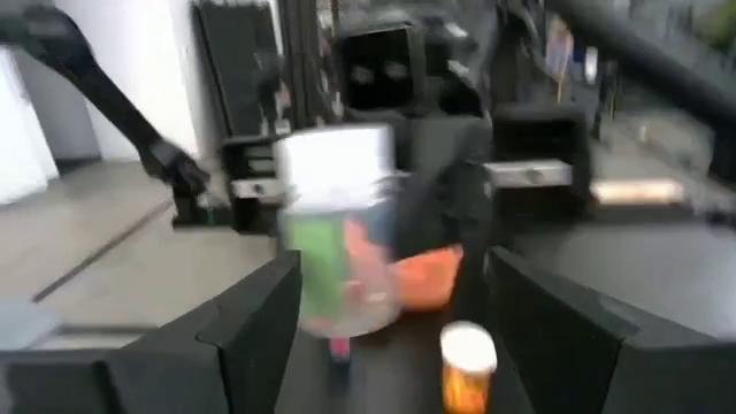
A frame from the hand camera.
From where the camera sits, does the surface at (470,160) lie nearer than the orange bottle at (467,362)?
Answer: yes
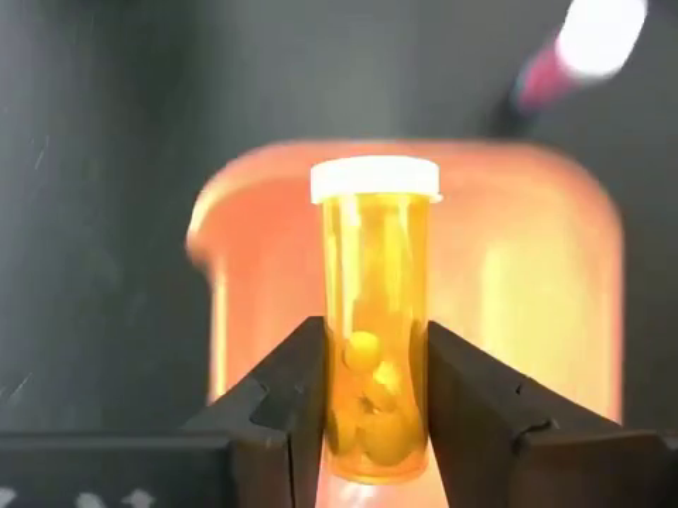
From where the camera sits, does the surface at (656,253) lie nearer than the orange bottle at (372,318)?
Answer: no
